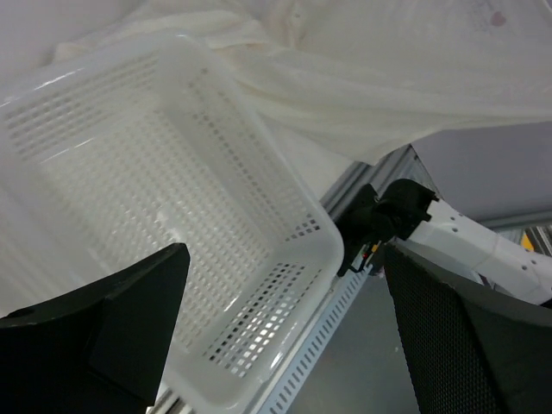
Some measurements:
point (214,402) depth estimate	30.9 centimeters
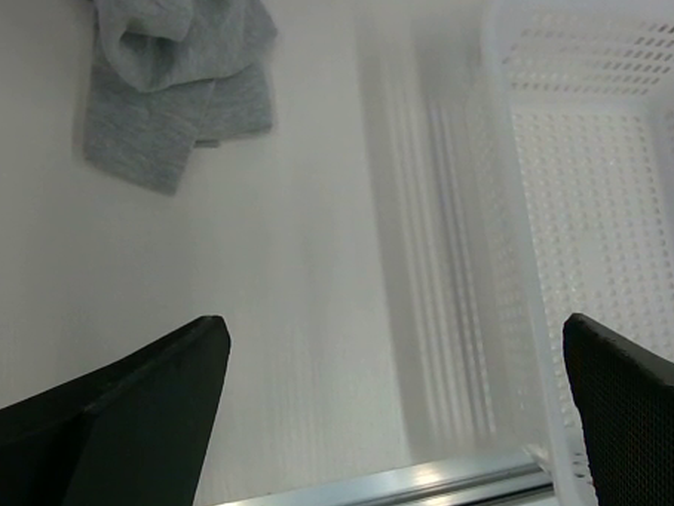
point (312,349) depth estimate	39.1 centimeters
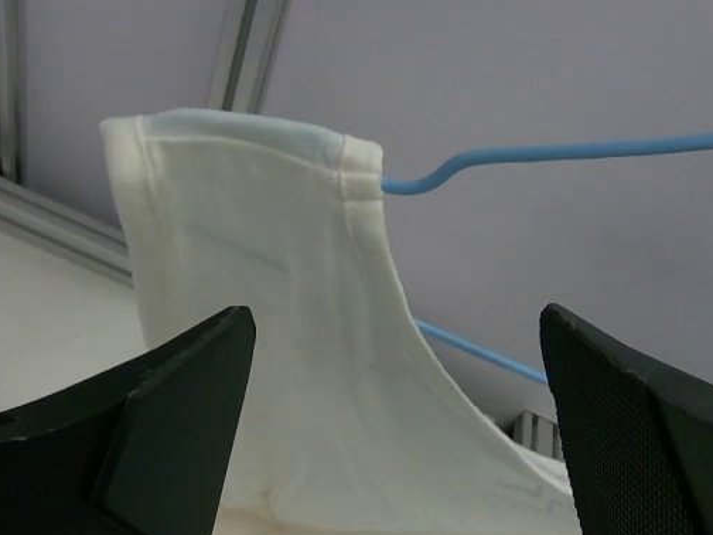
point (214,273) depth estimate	18.1 centimeters
